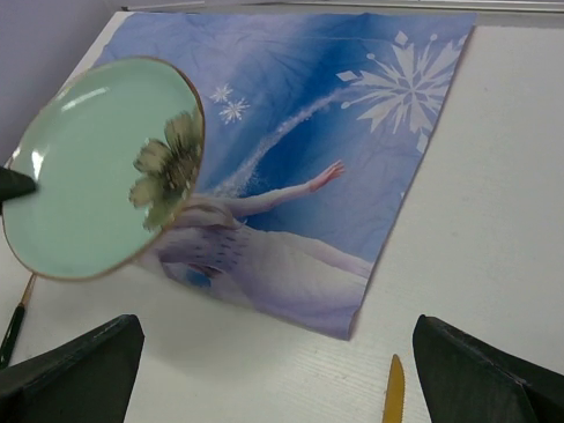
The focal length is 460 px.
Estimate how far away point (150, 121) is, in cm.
37.5
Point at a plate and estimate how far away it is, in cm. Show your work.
Location: (110, 153)
Endpoints: (22, 262), (184, 75)
Size in the image = sqrt((184 - 22)^2 + (262 - 75)^2) = 247 px
Real size: about 20.1 cm
Depth = focal length * real size / size in the image = 460 * 20.1 / 247 = 37.4 cm
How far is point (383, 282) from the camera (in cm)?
42.5
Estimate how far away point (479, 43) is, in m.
0.508
